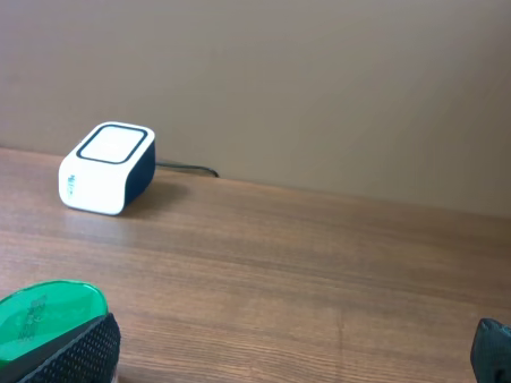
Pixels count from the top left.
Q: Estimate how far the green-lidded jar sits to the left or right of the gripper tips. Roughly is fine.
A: left 148 mm
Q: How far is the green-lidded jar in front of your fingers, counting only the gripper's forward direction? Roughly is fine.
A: 100 mm
